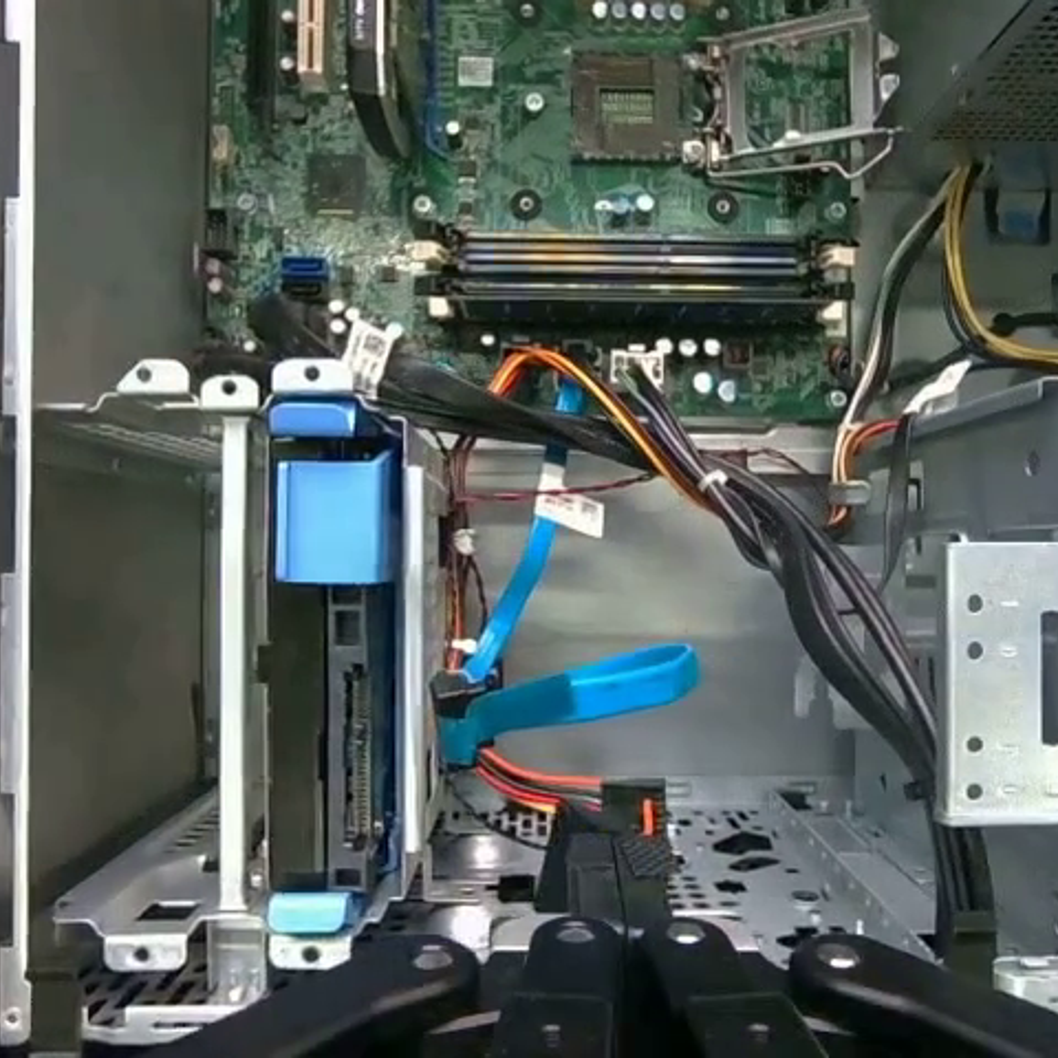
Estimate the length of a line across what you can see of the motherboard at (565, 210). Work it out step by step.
Real size ≈ 24.2 cm
Edges: (208, 210), (854, 210)
Apparent size = 854 - 208 = 646 px
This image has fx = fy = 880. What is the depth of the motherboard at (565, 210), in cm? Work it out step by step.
Depth = focal length · real size / apparent size = 880 · 24.2 / 646 = 33.0 cm
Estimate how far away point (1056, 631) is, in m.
0.186
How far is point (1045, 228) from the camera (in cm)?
34.5
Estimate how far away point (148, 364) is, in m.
0.185
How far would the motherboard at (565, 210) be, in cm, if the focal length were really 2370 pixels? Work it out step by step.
Depth = focal length · real size / apparent size = 2370 · 24.2 / 646 = 88.8 cm
